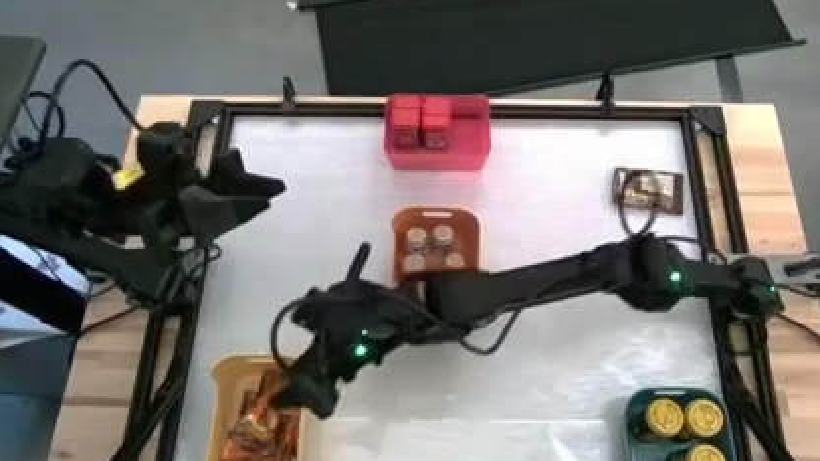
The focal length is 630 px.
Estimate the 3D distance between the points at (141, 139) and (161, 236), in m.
0.106
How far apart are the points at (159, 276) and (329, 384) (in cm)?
36.9
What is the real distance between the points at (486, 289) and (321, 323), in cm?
18.6
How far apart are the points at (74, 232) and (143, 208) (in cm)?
19.2
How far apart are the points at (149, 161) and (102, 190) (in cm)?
5.5
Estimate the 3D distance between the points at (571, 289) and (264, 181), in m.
0.348
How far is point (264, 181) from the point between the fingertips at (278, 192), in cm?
2.9
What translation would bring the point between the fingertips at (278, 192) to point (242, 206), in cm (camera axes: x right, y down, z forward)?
-2.8, 1.4, -2.3
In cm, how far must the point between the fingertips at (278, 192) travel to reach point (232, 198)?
4.5
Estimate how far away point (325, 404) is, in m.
0.672
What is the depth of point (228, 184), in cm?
66.0
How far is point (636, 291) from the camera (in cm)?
71.6
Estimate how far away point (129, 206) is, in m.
0.625
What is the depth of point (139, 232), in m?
0.555
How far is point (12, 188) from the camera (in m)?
0.686
